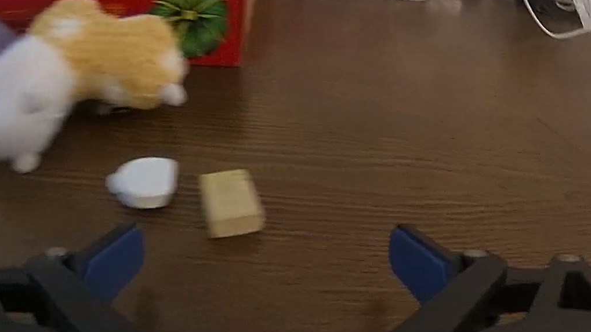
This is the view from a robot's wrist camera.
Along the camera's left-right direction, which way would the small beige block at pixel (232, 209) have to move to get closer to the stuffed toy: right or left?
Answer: Left
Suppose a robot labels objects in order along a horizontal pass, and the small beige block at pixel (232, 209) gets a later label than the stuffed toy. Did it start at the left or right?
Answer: Left
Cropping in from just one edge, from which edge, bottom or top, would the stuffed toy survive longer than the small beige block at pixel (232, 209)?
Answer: Bottom
